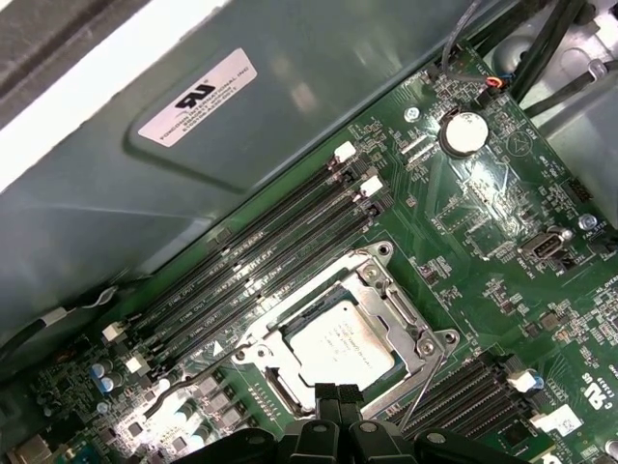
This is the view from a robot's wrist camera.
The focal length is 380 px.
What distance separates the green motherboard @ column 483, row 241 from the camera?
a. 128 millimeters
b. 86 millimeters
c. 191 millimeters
c
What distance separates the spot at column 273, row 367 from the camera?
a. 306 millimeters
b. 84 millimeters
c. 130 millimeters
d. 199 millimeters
d
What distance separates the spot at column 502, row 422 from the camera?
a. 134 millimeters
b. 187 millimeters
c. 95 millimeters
b
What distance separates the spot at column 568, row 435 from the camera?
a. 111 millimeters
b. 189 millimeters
b
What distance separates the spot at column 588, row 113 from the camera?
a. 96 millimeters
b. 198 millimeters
b
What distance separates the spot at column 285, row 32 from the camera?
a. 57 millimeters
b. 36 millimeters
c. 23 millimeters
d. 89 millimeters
d
